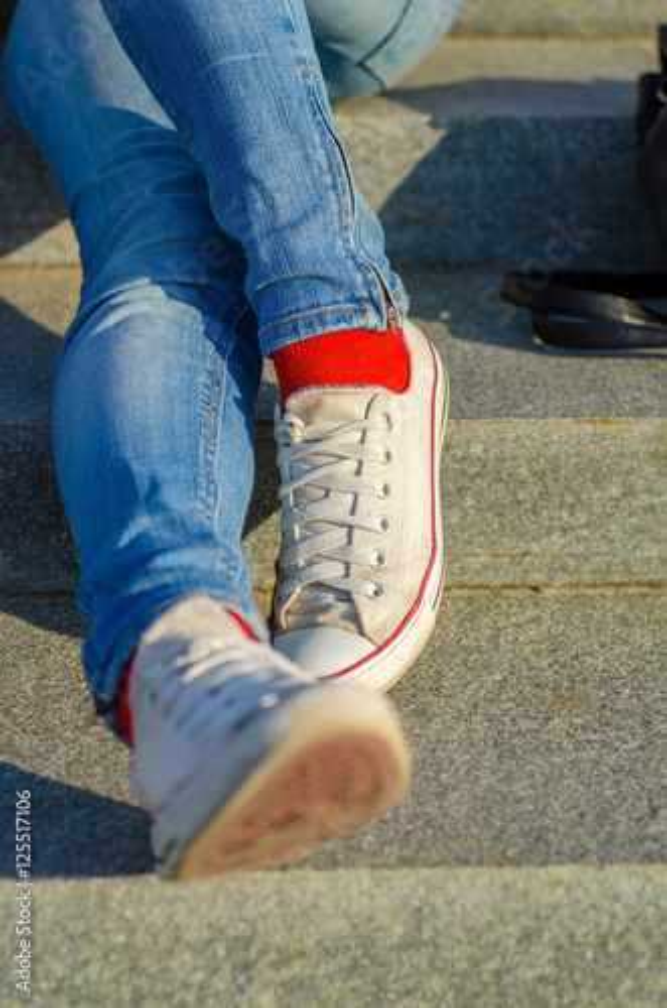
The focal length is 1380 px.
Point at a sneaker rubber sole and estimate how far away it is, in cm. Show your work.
Pixel: (289, 791)
Opposite edges: (158, 865), (399, 728)
Span in the image = sqrt((399 - 158)^2 + (865 - 728)^2) = 277 px
Real span: about 13.9 cm
Distance = focal length * real span / span in the image = 1380 * 13.9 / 277 = 69.2 cm
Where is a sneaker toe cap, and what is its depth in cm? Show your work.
Pixel: (323, 650)
Opposite edges: (275, 646), (373, 650)
Span in the image = sqrt((373 - 275)^2 + (650 - 646)^2) = 98 px
Real span: about 6.2 cm
Distance = focal length * real span / span in the image = 1380 * 6.2 / 98 = 87.3 cm
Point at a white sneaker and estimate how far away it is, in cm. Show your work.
Pixel: (361, 525)
Opposite edges: (345, 678), (406, 323)
Span in the image = sqrt((406 - 345)^2 + (678 - 323)^2) = 360 px
Real span: about 23.1 cm
Distance = focal length * real span / span in the image = 1380 * 23.1 / 360 = 88.6 cm
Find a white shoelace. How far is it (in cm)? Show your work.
Pixel: (323, 505)
Opposite edges: (325, 585), (331, 424)
Span in the image = sqrt((331 - 325)^2 + (585 - 424)^2) = 161 px
Real span: about 10.4 cm
Distance = focal length * real span / span in the image = 1380 * 10.4 / 161 = 89.1 cm
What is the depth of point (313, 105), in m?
0.88
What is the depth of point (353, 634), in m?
0.87
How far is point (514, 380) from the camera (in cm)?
110.2
